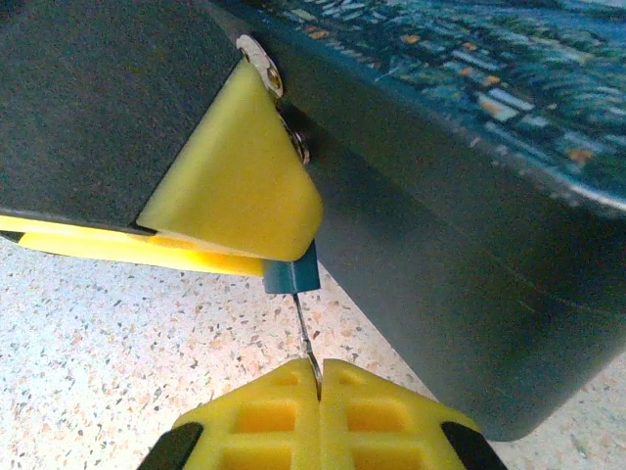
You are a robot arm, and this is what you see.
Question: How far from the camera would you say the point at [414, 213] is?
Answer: That's 8.4 centimeters.

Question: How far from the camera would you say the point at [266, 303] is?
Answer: That's 16.5 centimeters.

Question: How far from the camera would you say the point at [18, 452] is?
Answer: That's 15.8 centimeters.

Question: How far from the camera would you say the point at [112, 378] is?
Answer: That's 16.5 centimeters.

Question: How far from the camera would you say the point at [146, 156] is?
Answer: That's 6.0 centimeters.

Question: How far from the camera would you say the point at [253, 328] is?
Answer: That's 16.0 centimeters.

